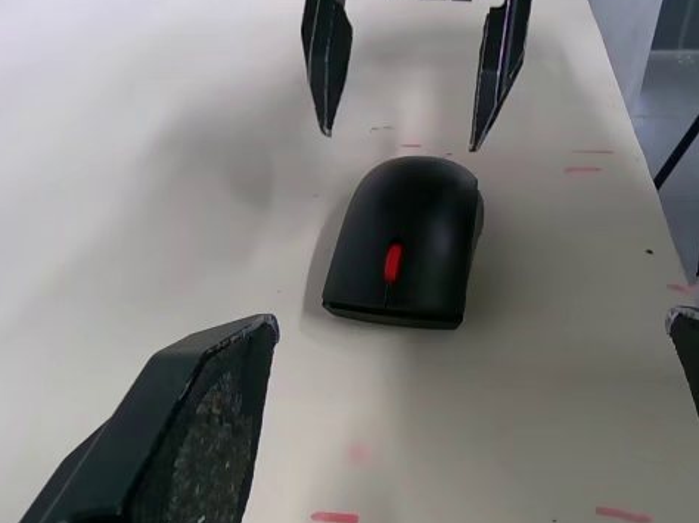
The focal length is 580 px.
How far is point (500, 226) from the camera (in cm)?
28.8
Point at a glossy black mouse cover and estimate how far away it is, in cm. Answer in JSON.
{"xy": [400, 265], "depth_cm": 23.4}
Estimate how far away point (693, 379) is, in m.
0.10
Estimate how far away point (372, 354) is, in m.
0.23
